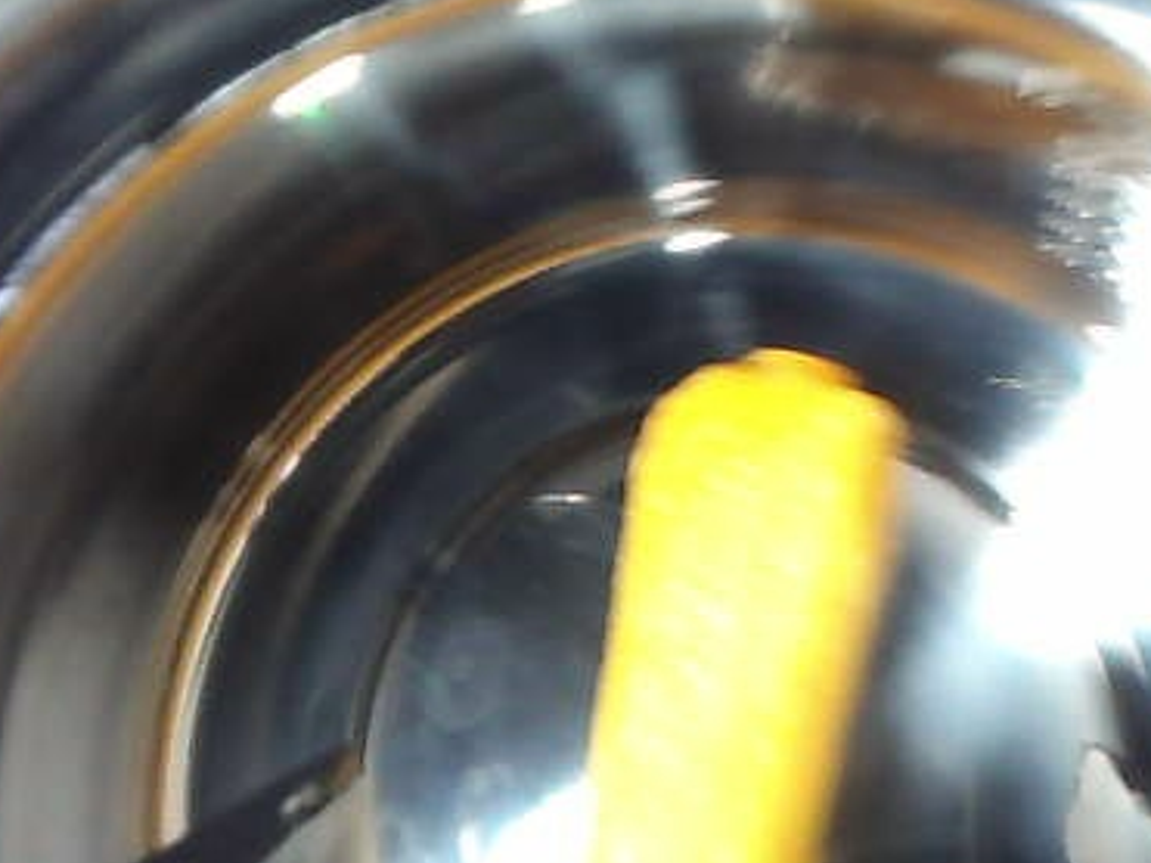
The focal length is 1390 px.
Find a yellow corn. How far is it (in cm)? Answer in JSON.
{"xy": [727, 703], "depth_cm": 19.6}
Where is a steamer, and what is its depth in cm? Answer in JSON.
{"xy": [76, 392], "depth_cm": 19.5}
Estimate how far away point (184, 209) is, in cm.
19.7
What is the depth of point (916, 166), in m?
0.214
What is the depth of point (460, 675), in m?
0.249
